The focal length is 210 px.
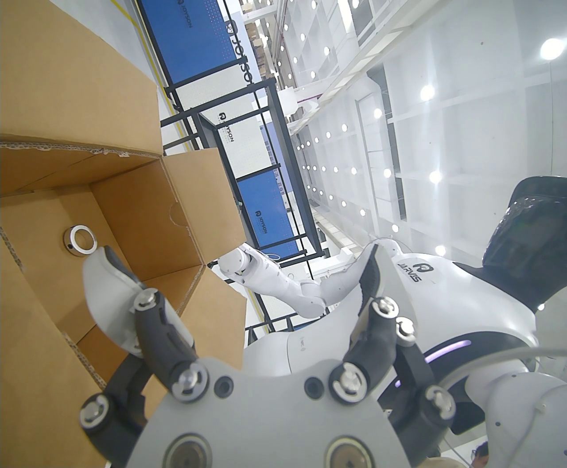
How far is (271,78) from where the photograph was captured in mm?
790

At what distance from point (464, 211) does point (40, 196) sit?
18.926ft

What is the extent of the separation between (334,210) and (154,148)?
7667 mm

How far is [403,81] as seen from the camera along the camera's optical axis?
4.29m

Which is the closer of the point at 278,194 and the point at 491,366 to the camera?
the point at 491,366

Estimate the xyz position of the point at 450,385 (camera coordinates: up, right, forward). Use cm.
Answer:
(-22.8, 27.8, 30.3)

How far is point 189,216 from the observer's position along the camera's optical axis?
17.00 inches

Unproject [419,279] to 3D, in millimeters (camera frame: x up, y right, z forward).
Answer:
(-78, 275, 385)

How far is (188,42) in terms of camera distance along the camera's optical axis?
244.8 cm

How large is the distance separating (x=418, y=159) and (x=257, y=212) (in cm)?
409.6

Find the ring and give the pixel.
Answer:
(80, 239)

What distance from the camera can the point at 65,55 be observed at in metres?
0.17

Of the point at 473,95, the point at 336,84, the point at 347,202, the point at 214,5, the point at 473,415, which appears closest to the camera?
the point at 473,415

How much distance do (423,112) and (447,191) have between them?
1690 millimetres

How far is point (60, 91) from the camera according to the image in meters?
0.17

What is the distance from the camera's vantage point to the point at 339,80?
5.29 metres

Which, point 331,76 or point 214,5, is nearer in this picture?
point 214,5

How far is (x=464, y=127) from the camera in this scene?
364.2 centimetres
